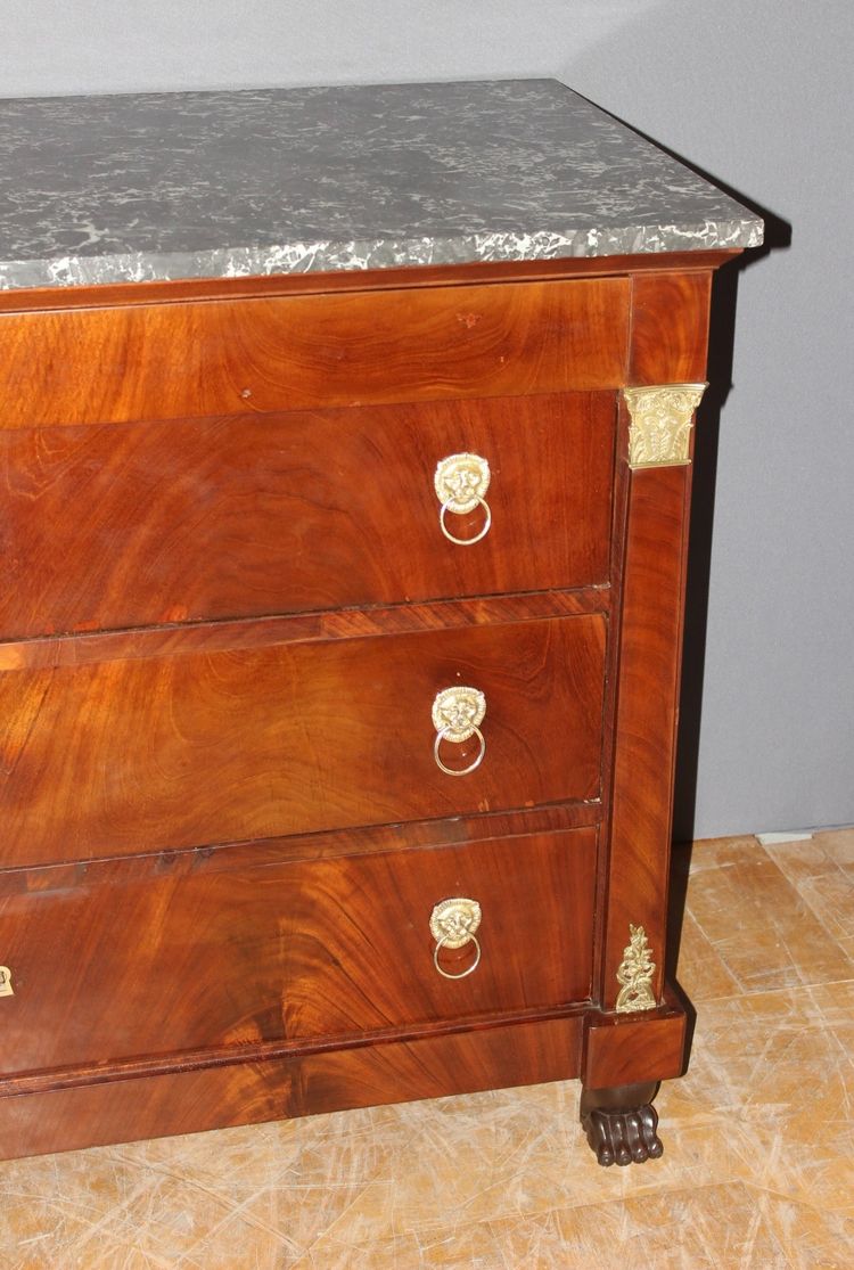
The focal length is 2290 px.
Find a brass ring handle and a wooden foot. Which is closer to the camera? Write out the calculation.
Brass ring handle: at (462, 493), depth: about 217.7 cm
Wooden foot: at (622, 1124), depth: about 253.9 cm
Compare the depths: 217.7 < 253.9
Answer: brass ring handle
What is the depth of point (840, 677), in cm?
300.9
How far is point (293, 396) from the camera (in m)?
2.110
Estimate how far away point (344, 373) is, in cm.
210.7
